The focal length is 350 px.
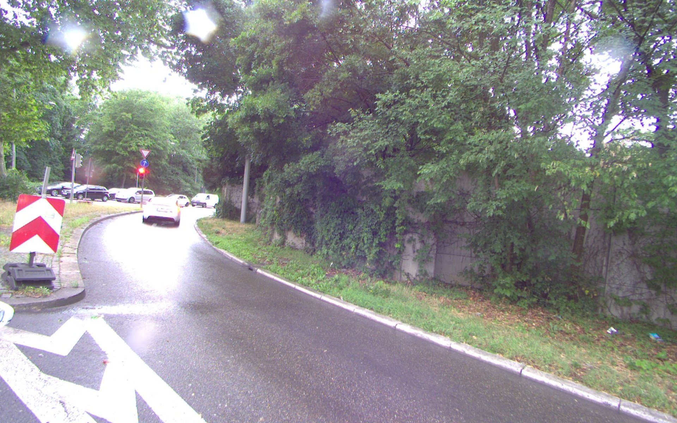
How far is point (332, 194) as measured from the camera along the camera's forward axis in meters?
10.7

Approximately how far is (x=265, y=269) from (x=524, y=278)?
6450mm

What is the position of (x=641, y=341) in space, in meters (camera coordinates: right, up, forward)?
(5.02, -1.93, 5.79)

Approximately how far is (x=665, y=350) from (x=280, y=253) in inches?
371

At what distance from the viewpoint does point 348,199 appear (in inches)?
392

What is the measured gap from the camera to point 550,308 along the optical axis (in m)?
7.51

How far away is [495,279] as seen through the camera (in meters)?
8.42

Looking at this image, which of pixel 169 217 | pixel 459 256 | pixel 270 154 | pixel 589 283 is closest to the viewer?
pixel 589 283

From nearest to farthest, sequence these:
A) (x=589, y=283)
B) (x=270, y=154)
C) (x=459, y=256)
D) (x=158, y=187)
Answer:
(x=589, y=283), (x=459, y=256), (x=270, y=154), (x=158, y=187)

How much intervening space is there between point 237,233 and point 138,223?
17.5 ft

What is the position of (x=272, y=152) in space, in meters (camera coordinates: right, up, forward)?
(-2.09, 2.05, 10.79)

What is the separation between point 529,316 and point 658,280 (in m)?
2.87

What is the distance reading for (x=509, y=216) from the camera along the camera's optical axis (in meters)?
6.72

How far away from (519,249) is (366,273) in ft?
13.2

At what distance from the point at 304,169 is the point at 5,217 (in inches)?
401

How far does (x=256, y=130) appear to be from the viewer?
9.88 metres

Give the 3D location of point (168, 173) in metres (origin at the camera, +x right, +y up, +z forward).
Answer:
(-30.00, 7.99, 60.83)

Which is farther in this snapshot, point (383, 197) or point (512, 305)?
point (383, 197)

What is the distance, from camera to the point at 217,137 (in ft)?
68.9

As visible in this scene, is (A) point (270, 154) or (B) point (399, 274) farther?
(A) point (270, 154)

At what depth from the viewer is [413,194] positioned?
895cm

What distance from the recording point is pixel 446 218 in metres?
8.45

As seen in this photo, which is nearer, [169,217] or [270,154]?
[270,154]
